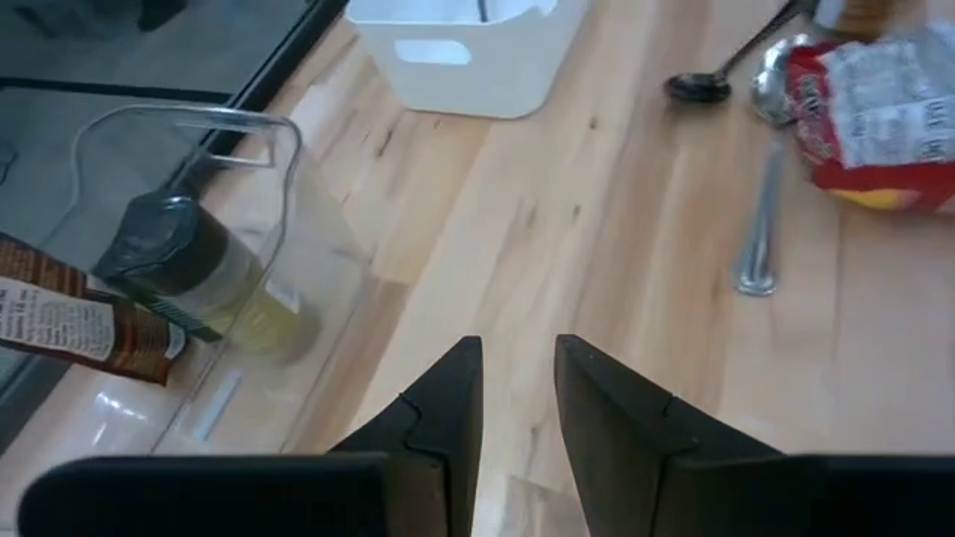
From the viewpoint of someone looking back toward the camera, is the packet near (67,321) on their left or right? Answer: Right
If a laser pointer's dot moved from the packet near (67,321) to the silver spoon near (754,273) on a screen displaying this picture, would it travel left or right? Answer: Right
